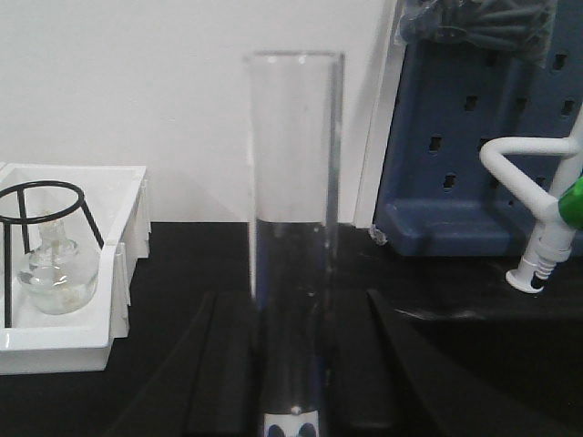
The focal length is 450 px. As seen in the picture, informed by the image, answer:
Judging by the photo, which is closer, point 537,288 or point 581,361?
point 581,361

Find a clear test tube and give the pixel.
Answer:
(293, 182)

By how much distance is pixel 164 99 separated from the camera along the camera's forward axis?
0.580 meters

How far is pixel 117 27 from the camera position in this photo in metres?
0.534

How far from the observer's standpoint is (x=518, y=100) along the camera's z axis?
604 millimetres

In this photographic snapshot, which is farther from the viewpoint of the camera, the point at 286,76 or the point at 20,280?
the point at 20,280

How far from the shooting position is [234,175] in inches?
25.30

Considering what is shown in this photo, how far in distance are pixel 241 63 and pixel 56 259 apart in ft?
1.022

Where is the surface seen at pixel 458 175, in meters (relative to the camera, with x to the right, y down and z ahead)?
(0.241, -0.044, 0.647)

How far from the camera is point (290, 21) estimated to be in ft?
1.811

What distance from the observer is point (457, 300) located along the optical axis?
1.793 ft

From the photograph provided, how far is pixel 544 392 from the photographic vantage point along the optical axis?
1.545 ft

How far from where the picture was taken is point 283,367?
93 mm

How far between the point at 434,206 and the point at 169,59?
1.341 ft

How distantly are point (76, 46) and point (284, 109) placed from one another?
54.8cm

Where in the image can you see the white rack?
[291, 426]

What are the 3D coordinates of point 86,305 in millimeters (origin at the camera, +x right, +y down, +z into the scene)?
(-211, 103, 470)

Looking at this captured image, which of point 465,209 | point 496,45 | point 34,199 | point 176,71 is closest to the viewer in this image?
point 34,199

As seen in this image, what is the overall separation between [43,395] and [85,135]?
0.328 metres
